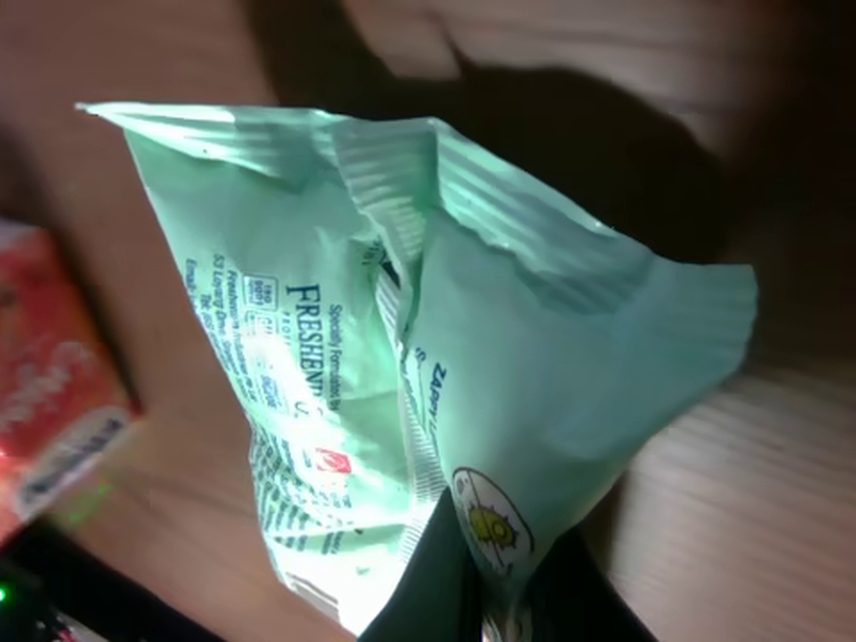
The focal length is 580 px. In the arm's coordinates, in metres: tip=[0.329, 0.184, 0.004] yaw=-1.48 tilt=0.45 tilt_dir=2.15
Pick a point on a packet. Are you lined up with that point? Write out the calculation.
Packet: pixel (460, 339)
Spot straight below the gripper: (531, 449)
Error right in the picture ≈ -0.001 m
Error up in the picture ≈ 0.043 m
Picture right, in the arm's axes = (cos(yaw), sin(yaw)) = (cos(-1.48), sin(-1.48)) = (0.091, -0.996)
Picture up, in the arm's axes = (-sin(yaw), cos(yaw)) = (0.996, 0.091)
Move = error right * picture right + error up * picture up = -0.001 * (0.091, -0.996) + 0.043 * (0.996, 0.091) = (0.043, 0.005) m
New position = tip + move = (0.329, 0.184) + (0.043, 0.005) = (0.372, 0.189) m
Distance to move = sqrt(0.043^2 + 0.005^2) = 0.043 m
Lined up (within 0.02 m)? 0.043 >= 0.02, so no
